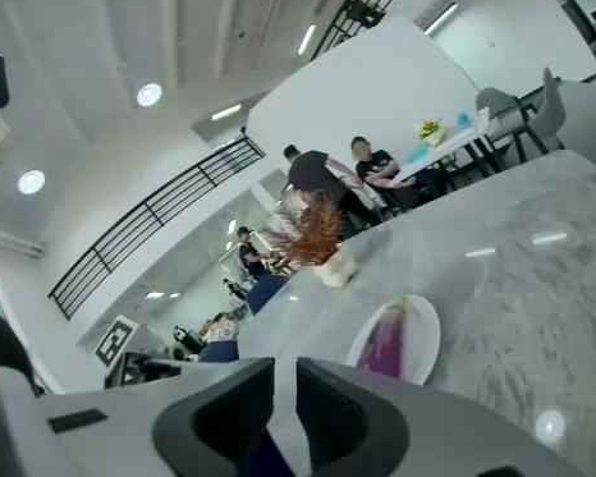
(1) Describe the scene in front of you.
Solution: The view is tilted, with your dark gripper fingers over a pale marbled table that holds a purple vegetable-like object on a white plate and a white vase of reddish-brown dried plants. Behind it, a few people are in a large white room, some near another table with yellow flowers and grey chairs. A black-railed upper level and bright ceiling lights are visible above.
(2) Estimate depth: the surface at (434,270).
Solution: 29.0cm.
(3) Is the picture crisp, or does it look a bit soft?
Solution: It looks a bit soft, with fine details smeared.
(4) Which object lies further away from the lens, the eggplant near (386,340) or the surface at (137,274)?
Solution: The surface at (137,274) lies farther out.
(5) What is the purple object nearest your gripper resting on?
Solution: A white plate
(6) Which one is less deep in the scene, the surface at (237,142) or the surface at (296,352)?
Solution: The nearer one is the surface at (296,352).
